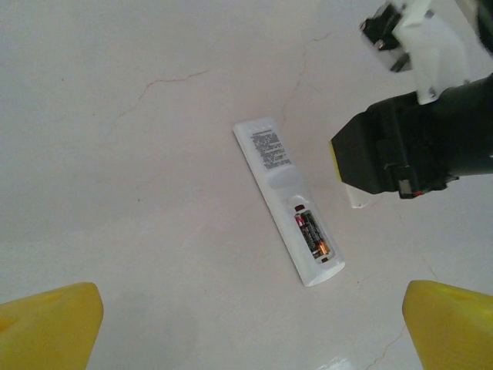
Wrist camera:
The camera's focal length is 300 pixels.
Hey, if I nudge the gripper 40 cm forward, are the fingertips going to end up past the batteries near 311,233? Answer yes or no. yes
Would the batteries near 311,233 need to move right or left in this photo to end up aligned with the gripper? left
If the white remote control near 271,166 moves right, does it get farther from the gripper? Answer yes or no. yes
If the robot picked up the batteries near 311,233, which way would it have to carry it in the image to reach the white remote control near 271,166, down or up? up
